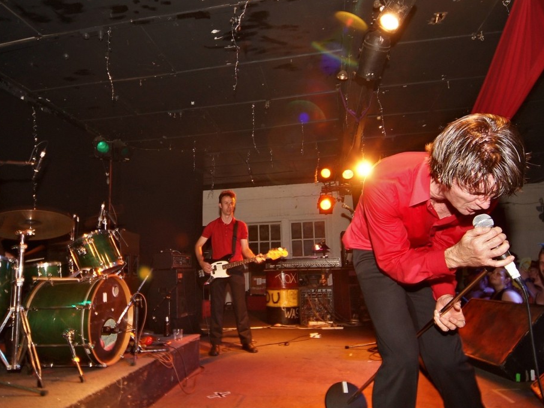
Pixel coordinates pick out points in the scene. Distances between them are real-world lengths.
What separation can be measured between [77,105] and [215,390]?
5.57 m

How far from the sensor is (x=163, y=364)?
3.66 metres

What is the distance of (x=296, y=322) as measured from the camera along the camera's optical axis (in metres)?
8.98

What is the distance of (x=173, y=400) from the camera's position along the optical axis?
3.46 meters

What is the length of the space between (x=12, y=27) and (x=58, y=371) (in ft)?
13.5

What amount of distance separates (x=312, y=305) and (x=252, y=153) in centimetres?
409

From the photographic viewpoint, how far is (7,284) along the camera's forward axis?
3316 mm

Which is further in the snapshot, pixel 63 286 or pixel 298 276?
pixel 298 276

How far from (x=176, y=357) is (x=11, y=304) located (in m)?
1.63

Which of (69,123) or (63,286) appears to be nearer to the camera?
(63,286)

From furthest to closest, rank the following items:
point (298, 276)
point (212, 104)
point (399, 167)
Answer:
point (298, 276)
point (212, 104)
point (399, 167)

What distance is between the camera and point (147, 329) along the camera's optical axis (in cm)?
664

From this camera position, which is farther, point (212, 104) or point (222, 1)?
point (212, 104)

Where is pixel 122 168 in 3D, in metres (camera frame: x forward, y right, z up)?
(8.58, -3.36, 0.78)

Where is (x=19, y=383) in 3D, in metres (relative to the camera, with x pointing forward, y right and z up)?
(2.76, -1.88, -1.33)

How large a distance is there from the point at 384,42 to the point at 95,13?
11.2 ft

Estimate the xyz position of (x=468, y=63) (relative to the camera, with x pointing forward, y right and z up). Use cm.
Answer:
(619, 294, 210)

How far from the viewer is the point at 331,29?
5132 millimetres

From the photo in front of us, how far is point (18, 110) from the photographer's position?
19.8ft

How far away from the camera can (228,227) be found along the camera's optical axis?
5.92 meters

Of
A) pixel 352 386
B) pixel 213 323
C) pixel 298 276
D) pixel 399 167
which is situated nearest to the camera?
pixel 399 167

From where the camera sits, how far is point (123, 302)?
386 centimetres

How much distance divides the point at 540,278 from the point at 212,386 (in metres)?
3.72
